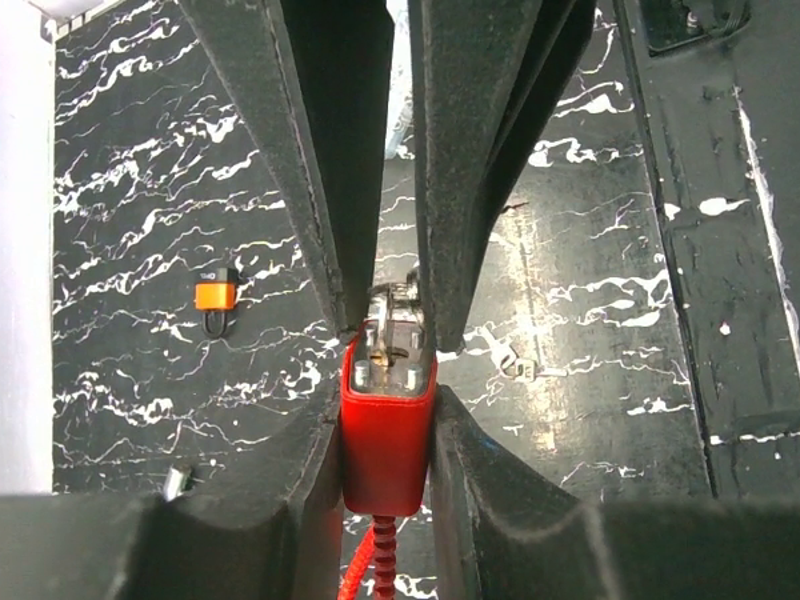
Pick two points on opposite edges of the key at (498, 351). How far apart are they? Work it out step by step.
Real span ≈ 3.8 cm
Endpoints: (480, 330), (510, 365)
Apparent span = √((510 − 480)² + (365 − 330)²) = 46 px
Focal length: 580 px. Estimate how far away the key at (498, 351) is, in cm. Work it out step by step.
Distance from the camera = focal length × real span ÷ apparent span = 580 × 3.8 ÷ 46 = 47.9 cm
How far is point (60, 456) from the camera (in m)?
0.688
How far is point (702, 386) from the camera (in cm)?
40.7
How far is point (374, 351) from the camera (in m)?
0.116
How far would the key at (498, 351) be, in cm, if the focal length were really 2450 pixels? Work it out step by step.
Distance from the camera = focal length × real span ÷ apparent span = 2450 × 3.8 ÷ 46 = 202.4 cm
